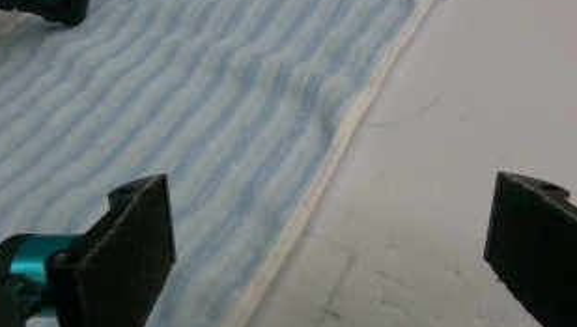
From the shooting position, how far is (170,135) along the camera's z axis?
20.0 centimetres

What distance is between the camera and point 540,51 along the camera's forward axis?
202mm

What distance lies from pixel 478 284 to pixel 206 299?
0.095 meters

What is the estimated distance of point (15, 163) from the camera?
0.201 metres

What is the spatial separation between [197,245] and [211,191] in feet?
0.085

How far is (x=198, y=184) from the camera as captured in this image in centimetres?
17.9

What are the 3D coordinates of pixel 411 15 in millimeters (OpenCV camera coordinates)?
(70, -84, 234)

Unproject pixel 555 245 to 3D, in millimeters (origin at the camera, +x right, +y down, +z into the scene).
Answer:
(52, 16, 78)

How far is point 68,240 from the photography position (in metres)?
0.076

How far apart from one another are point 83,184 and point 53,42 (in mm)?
135

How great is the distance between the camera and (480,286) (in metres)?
0.136

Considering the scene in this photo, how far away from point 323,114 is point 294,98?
0.065 feet

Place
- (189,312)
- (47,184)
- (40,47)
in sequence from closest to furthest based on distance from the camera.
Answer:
(189,312) → (47,184) → (40,47)

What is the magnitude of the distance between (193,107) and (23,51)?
143 millimetres

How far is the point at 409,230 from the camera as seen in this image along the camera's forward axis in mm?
152

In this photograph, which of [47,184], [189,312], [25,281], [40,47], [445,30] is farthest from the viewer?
[40,47]

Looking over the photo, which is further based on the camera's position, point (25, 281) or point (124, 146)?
point (124, 146)

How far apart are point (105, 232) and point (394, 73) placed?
16.9cm

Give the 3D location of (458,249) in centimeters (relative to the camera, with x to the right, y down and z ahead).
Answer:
(6.1, 3.1, 14.5)

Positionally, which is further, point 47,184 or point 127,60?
point 127,60

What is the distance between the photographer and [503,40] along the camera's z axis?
0.211 meters

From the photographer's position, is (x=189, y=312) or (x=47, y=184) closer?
(x=189, y=312)

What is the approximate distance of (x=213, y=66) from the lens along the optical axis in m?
0.229
